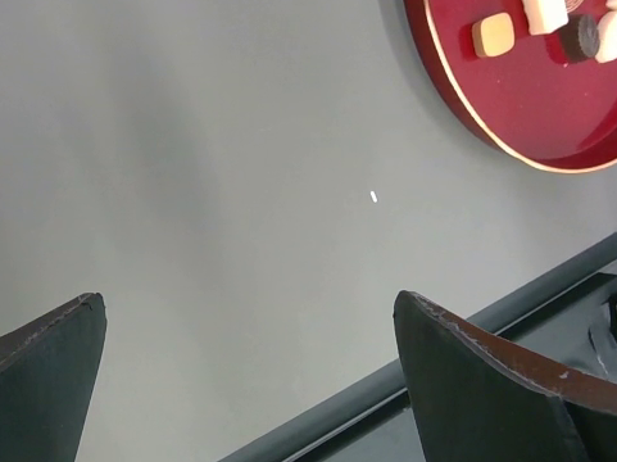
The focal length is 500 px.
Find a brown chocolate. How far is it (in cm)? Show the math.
Location: (579, 37)
Endpoints: (573, 15), (587, 59)
Size in the image = sqrt((587 - 573)**2 + (59 - 15)**2) = 46 px
Real size ~ 3.3 cm
Distance = focal length * real size / size in the image = 500 * 3.3 / 46 = 35.9 cm
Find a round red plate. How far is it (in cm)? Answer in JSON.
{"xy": [562, 117], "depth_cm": 38.5}
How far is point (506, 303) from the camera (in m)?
0.400
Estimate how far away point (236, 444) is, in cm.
32.0
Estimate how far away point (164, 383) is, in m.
0.295
